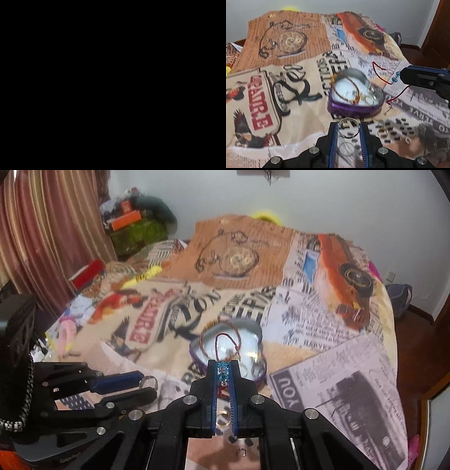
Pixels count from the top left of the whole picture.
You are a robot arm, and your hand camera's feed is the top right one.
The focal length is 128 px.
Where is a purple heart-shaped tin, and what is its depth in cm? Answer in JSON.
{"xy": [341, 108], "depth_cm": 19.9}
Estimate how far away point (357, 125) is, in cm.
20.7
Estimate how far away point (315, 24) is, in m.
0.552
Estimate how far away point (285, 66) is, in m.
0.397
